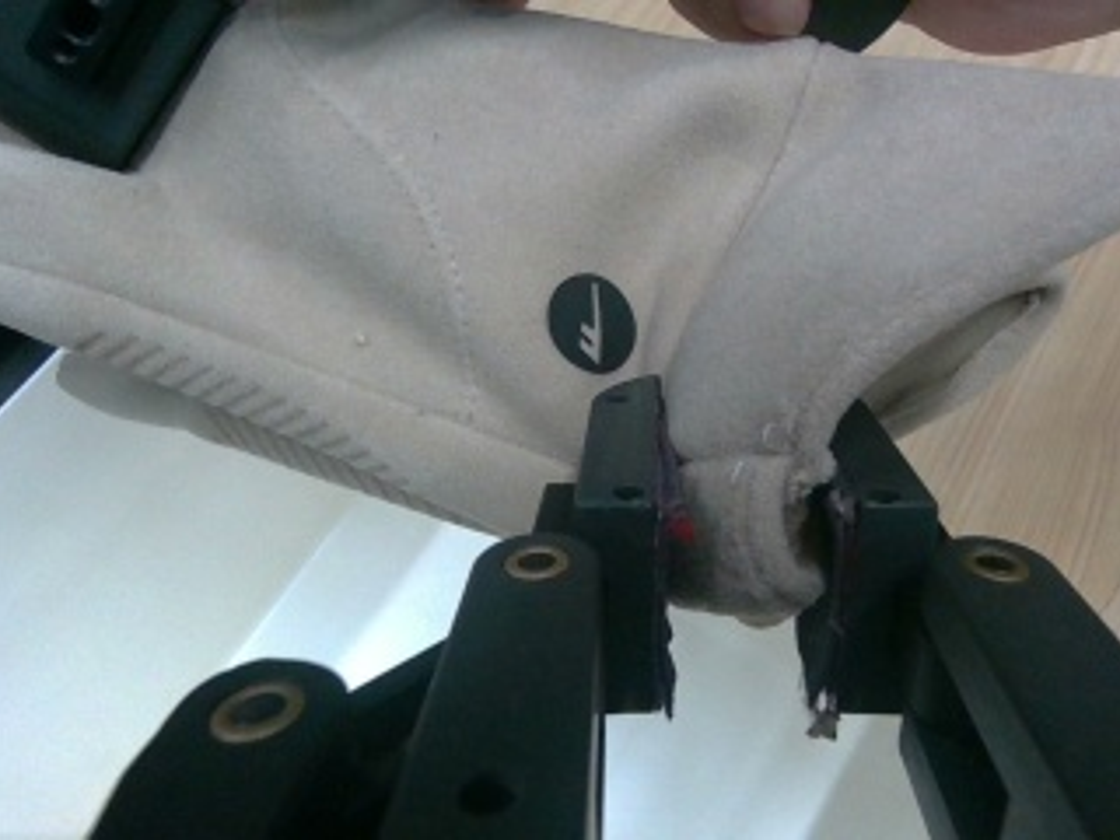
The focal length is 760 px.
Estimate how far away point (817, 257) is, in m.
0.09
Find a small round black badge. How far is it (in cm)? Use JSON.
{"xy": [593, 320], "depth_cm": 10.9}
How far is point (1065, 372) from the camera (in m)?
0.31
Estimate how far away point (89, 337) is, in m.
0.11
